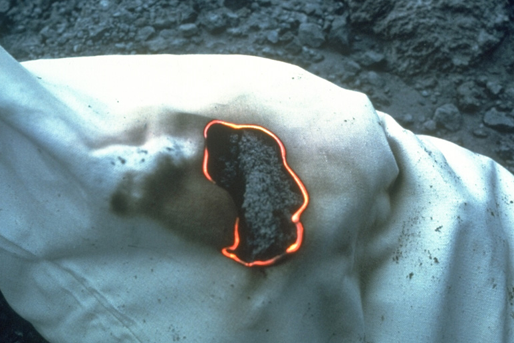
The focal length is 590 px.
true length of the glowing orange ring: 9.2 centimetres
